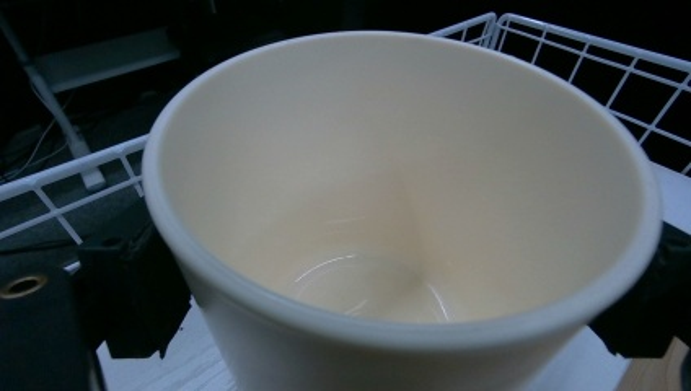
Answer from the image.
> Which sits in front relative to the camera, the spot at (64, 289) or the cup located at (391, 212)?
spot at (64, 289)
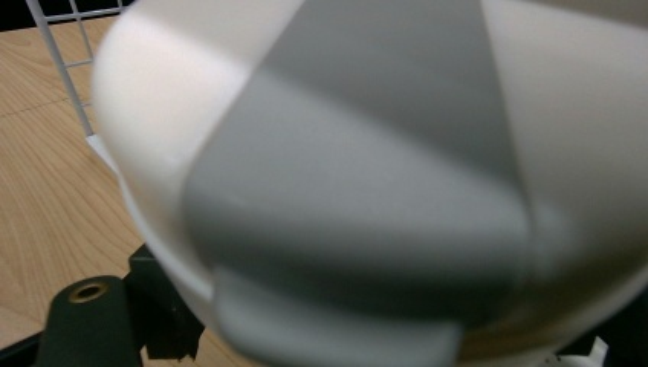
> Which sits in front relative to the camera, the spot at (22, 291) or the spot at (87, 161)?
spot at (22, 291)
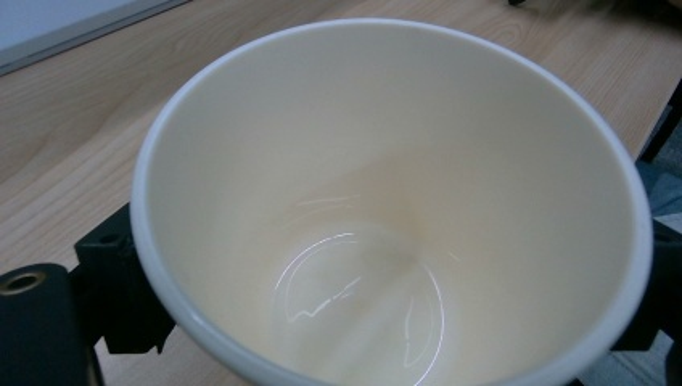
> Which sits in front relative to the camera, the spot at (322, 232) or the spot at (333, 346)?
spot at (333, 346)
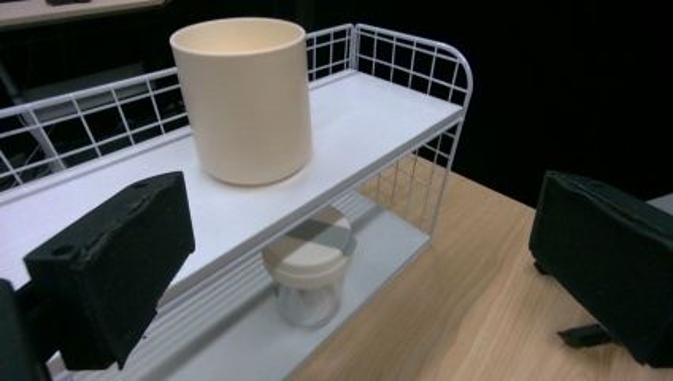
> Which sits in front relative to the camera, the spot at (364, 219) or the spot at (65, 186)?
spot at (65, 186)
